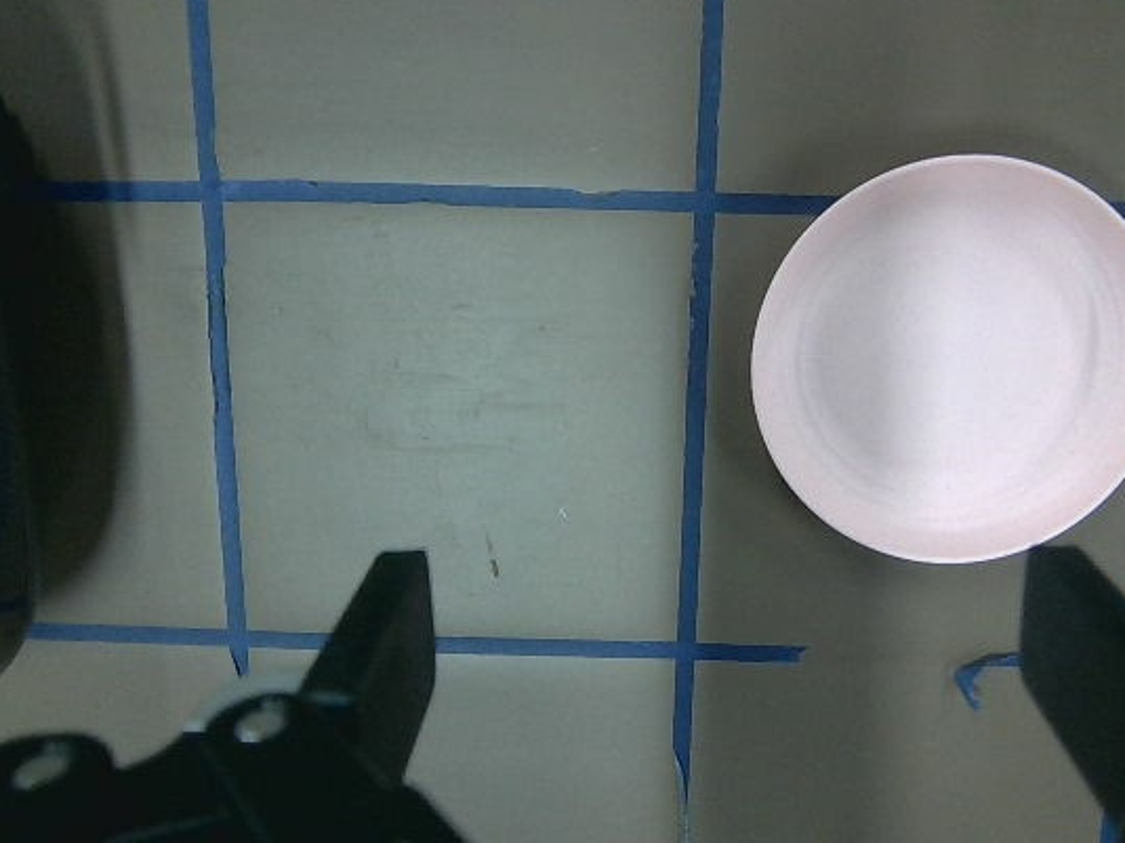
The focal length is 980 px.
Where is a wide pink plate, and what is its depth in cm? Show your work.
Position in the image: (962, 337)
Edge pixels: (811, 508), (1112, 208)
Apparent span = sqrt((1112 - 811)^2 + (508 - 208)^2) = 425 px
Actual span: about 19.7 cm
Distance = focal length * actual span / apparent span = 980 * 19.7 / 425 = 45.4 cm
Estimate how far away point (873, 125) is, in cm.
46.9
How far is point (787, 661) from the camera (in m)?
0.53
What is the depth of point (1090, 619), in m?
0.12
